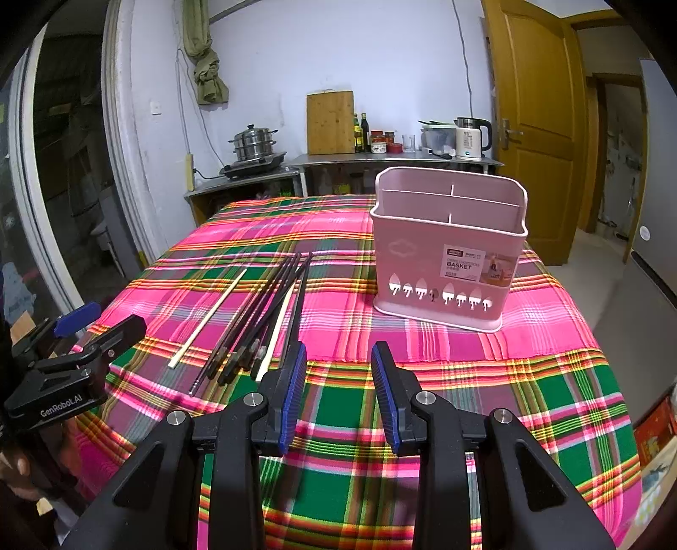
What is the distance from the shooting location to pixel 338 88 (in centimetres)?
133.4

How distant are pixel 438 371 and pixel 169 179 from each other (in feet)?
5.11

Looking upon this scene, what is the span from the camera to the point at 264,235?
0.49 metres

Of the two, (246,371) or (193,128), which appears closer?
(246,371)

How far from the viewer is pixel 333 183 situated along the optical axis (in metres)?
1.57

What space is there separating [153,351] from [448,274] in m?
0.34

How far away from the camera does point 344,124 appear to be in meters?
1.42

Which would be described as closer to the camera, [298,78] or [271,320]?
[271,320]

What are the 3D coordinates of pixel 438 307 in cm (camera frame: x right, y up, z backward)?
(10.4, -2.3, -24.9)

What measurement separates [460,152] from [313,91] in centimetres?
100.5

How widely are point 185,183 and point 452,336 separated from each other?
5.284ft

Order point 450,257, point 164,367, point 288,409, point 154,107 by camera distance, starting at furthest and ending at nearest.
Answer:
1. point 154,107
2. point 164,367
3. point 450,257
4. point 288,409

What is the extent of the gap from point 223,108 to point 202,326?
1842 millimetres

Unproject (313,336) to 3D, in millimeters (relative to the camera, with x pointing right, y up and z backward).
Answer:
(-23, -52, -258)

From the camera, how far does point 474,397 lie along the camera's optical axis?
176 millimetres

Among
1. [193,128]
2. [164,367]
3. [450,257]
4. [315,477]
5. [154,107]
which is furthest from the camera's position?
[193,128]

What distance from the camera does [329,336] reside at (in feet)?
0.84

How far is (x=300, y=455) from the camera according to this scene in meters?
0.16

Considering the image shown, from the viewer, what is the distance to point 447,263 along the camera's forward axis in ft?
0.72

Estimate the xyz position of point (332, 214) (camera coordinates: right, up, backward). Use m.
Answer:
(-0.008, 0.148, -0.542)

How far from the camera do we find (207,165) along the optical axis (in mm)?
1481

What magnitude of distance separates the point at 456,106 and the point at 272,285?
68.90 inches

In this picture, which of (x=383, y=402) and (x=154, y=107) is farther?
(x=154, y=107)
